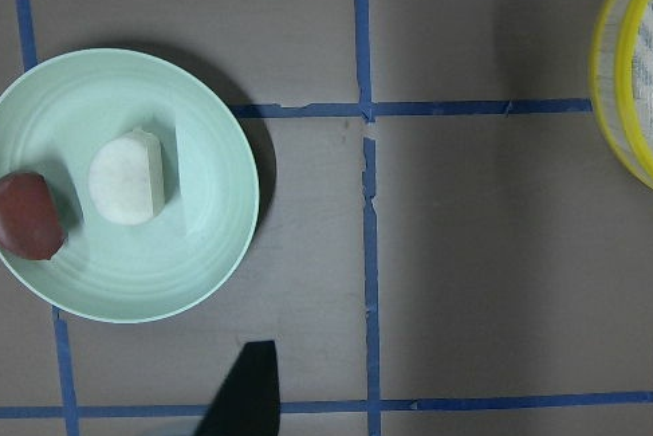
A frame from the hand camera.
> Would the gripper have to move left or right to meet the plate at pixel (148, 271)?
Left, as far as I can tell.
> Along the line the hand is pointing, how far ahead of the fingertips does the plate lie?
Looks like 302 mm.
